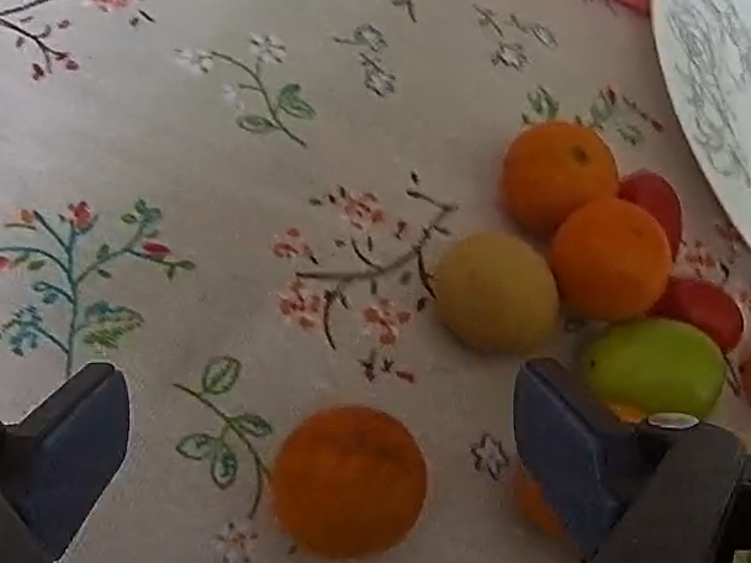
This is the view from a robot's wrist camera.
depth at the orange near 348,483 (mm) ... 168
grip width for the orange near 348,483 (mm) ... 31
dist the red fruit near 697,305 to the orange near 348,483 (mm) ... 112
